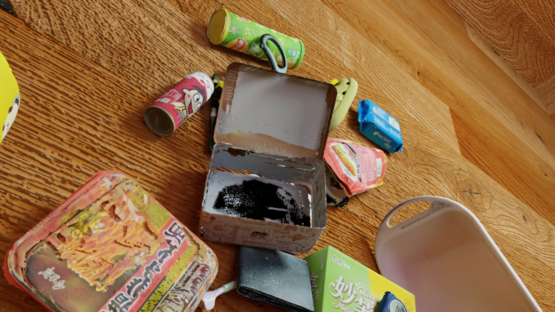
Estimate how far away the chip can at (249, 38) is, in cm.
85.7
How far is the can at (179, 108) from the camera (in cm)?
64.1
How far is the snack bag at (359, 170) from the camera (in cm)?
80.7
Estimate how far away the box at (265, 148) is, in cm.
60.4
